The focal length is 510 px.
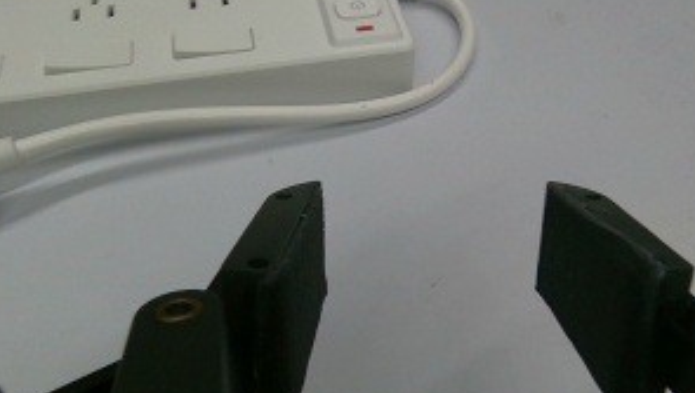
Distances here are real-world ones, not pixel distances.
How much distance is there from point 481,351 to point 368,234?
0.055 metres

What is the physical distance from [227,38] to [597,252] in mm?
164

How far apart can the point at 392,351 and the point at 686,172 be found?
14.1 centimetres

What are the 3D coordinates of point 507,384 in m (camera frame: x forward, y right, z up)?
(0.148, 0.049, -0.057)

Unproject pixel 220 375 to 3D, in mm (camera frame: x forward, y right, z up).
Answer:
(61, -15, -21)

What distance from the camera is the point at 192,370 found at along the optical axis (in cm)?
6.2

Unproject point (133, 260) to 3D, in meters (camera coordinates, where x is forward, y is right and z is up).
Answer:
(0.177, -0.071, -0.021)

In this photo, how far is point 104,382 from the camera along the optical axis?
0.070 m

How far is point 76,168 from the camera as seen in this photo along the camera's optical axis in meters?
0.200

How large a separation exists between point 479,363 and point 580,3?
0.201 m

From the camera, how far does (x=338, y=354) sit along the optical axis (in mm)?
156

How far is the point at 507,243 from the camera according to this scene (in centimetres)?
17.6

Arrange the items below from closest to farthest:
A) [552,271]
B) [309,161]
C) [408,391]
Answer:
[552,271]
[408,391]
[309,161]

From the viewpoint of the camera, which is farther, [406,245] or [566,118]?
[566,118]

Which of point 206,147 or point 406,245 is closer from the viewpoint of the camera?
point 406,245

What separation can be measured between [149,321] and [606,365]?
71 millimetres

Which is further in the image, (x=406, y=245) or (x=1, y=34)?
(x=1, y=34)

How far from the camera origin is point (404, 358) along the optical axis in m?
0.154

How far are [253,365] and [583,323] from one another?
5.8cm

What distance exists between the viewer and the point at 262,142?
0.206m

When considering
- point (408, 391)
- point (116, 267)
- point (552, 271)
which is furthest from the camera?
point (116, 267)

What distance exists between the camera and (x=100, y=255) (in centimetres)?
17.8

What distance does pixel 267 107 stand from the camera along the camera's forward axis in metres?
0.198
